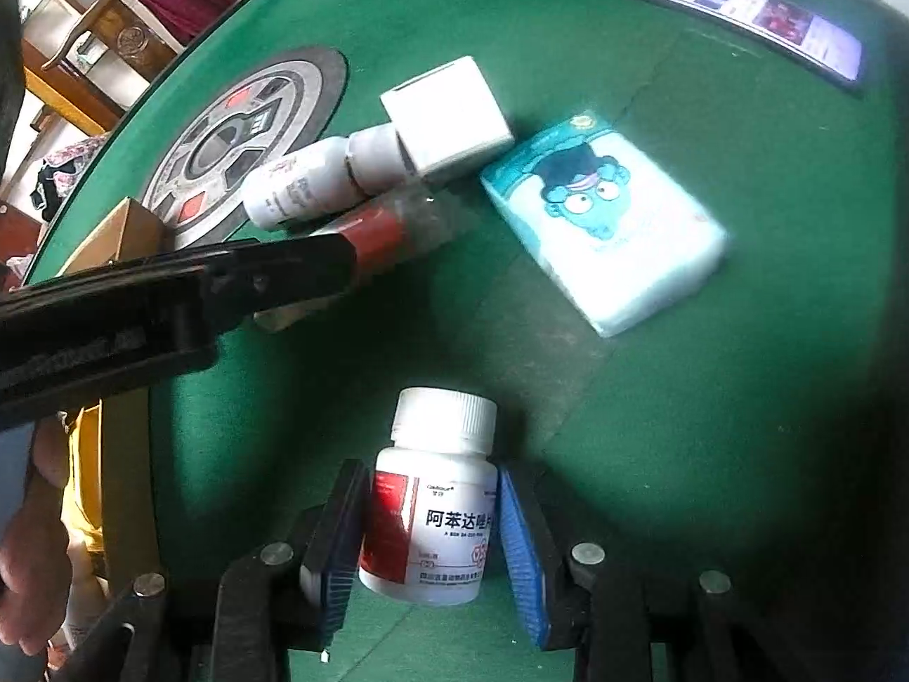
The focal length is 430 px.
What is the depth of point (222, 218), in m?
0.227
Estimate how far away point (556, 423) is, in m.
0.125
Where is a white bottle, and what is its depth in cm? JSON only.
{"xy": [429, 520], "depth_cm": 9.6}
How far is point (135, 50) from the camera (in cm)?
73.6
